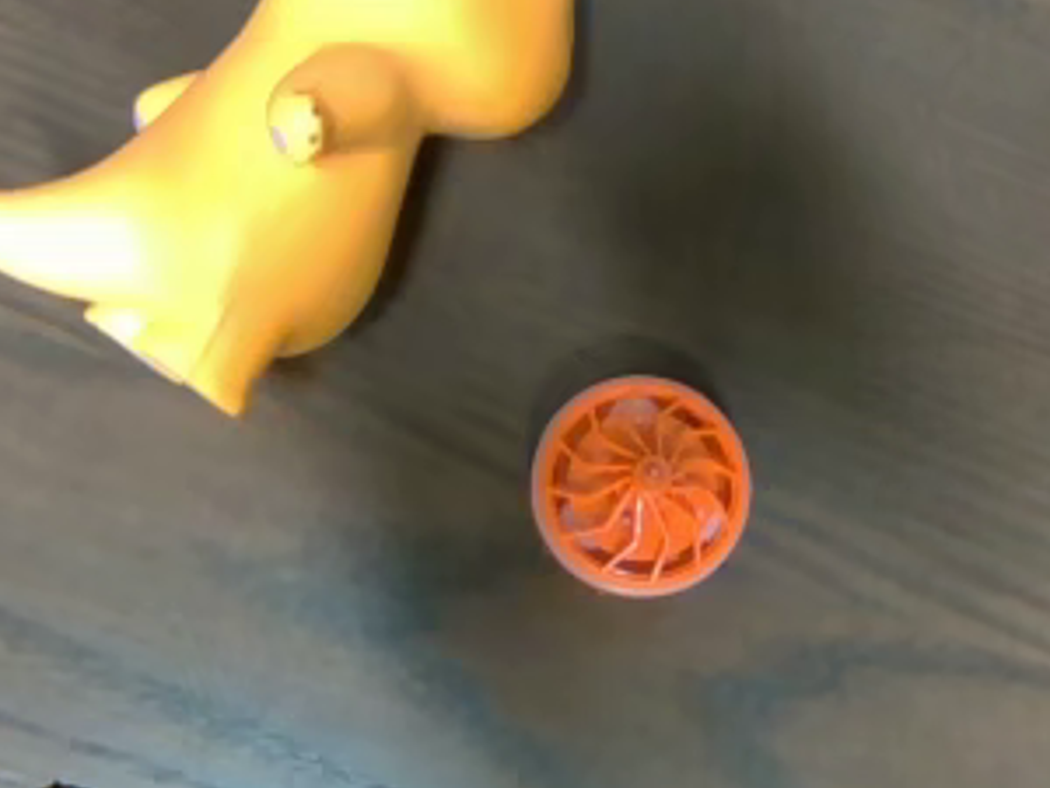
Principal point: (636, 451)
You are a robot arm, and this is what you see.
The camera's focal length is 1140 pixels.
Prompt: Relative to the camera, what is the 3D location of the yellow dinosaur toy? Give three values in metres along the axes x right, y down, z forward.
Response: -0.084, -0.042, 0.224

Prompt: Relative to the camera, where is the orange disc? Axes are x right, y down, z forward; units are metres.
Response: 0.000, 0.008, 0.260

